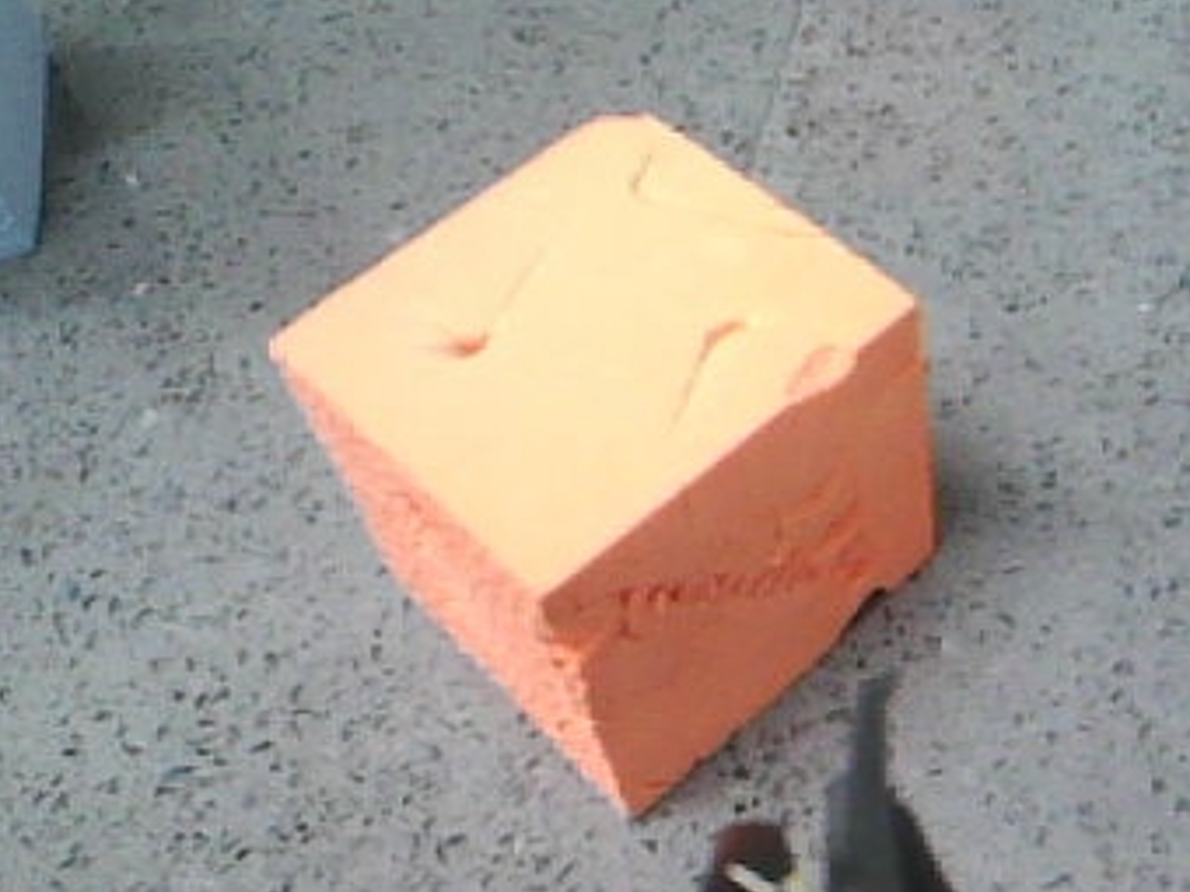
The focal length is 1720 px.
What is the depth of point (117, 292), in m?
0.32
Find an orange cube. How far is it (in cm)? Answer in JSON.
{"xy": [617, 411], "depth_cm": 21.2}
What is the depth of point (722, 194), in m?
0.23
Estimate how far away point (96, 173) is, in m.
0.34
